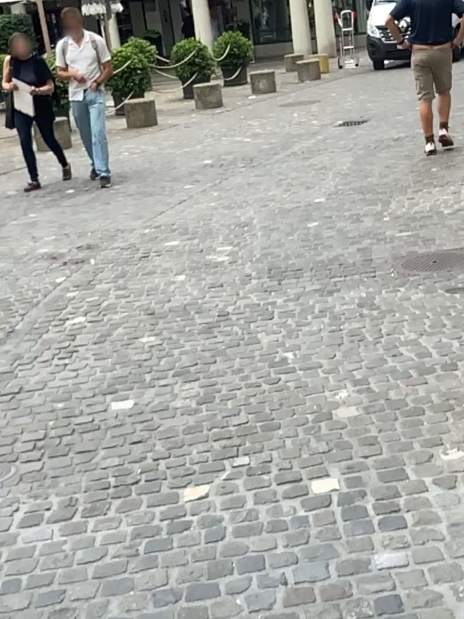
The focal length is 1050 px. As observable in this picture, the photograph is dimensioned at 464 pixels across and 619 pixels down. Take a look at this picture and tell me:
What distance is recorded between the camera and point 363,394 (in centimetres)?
435

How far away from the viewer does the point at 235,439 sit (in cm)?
411

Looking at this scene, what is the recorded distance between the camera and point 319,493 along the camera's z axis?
3.54 metres

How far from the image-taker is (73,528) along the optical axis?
3.58 m

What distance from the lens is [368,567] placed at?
3020 millimetres

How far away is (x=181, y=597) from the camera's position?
3.02 meters
